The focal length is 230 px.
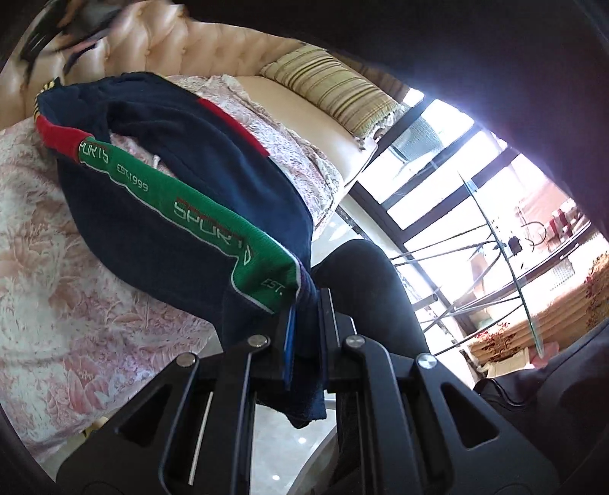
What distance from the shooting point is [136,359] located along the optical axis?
19.3 centimetres

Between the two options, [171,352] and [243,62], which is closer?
[171,352]

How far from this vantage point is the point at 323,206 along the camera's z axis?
484 millimetres

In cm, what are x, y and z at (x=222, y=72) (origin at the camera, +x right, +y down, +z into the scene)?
(-31.9, -65.9, 68.6)

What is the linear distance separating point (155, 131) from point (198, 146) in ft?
0.263

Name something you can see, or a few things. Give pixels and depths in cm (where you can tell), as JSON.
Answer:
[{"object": "striped cushion", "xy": [335, 88], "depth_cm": 75.7}, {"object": "glass table", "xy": [502, 266]}]

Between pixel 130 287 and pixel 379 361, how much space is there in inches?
10.10

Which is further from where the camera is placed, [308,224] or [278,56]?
[278,56]

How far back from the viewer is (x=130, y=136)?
0.853ft

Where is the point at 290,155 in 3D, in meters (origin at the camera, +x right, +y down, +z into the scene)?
(-0.032, -0.190, 0.481)

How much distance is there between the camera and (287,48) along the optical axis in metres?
0.797

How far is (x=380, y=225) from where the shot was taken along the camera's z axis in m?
1.526

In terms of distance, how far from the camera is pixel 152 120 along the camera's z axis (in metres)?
0.276

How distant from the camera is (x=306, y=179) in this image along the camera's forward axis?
1.530 ft

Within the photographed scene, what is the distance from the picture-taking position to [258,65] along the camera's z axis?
78.4cm

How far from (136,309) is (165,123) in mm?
276

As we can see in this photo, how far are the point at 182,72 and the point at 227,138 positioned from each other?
21.23 inches

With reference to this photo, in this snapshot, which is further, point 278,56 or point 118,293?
point 278,56
